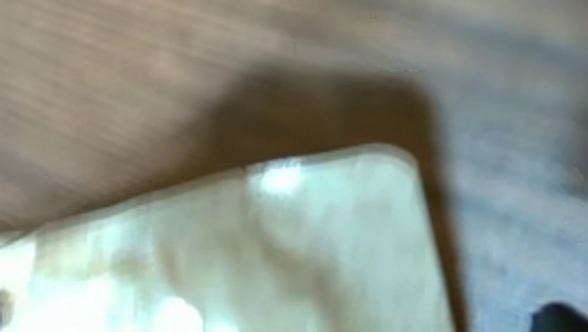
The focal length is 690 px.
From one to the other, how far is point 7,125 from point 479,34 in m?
0.117

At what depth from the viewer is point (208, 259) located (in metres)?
0.143

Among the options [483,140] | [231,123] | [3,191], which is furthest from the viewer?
[3,191]

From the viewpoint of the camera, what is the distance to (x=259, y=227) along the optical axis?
13.8 cm

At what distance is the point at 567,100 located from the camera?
106 millimetres

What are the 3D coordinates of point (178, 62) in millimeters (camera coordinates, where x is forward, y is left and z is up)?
(135, 23, 21)

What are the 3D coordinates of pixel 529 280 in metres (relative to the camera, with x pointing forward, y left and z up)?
(0.123, -0.041, -0.020)

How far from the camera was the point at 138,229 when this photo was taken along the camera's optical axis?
0.150 meters

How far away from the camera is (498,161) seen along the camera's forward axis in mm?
115

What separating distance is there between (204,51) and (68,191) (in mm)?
59

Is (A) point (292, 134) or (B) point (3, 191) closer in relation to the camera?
(A) point (292, 134)

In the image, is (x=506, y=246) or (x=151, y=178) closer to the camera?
(x=506, y=246)

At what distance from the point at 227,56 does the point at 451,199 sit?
0.160 feet

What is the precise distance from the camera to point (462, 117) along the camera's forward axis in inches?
4.51

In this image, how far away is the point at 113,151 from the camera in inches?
6.08

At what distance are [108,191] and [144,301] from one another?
28 millimetres

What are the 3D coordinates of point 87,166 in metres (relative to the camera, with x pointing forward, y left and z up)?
(0.160, 0.048, 0.000)

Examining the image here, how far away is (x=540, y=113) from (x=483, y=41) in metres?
0.015

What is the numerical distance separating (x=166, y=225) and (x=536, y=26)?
8.5cm

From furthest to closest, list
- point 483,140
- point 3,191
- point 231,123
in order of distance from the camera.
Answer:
point 3,191 → point 231,123 → point 483,140

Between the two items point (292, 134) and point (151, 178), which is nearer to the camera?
point (292, 134)

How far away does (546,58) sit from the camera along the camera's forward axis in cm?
10.4

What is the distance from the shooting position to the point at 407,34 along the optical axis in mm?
112
